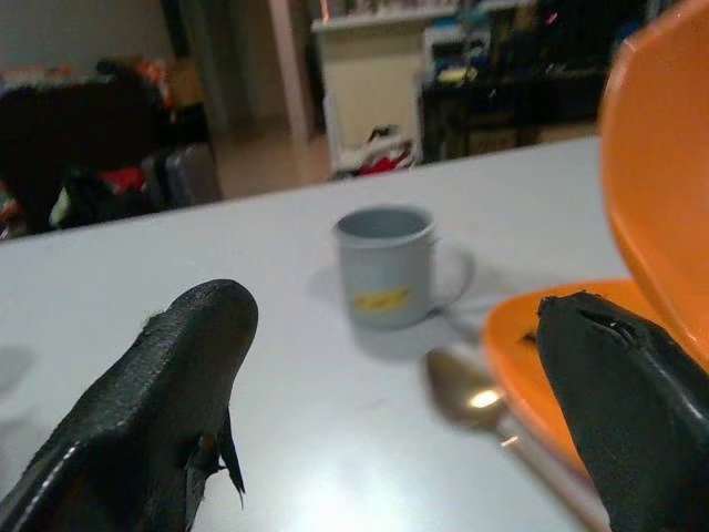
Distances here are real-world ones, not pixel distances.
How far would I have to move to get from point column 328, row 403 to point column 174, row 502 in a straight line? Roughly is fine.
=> 10 inches
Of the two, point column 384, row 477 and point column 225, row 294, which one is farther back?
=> point column 384, row 477
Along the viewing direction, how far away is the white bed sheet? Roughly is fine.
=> not in view
